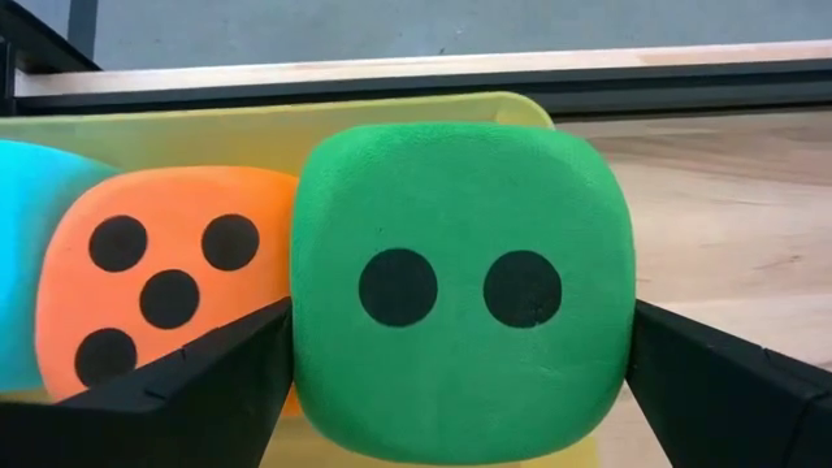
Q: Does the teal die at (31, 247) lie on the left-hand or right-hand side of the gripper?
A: Left
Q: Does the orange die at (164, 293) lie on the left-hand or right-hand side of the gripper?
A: Left
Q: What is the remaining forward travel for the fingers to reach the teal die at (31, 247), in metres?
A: 0.015 m
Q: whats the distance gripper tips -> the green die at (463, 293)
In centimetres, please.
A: 1.9 cm
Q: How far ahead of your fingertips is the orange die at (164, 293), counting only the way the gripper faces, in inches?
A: 0.2 in
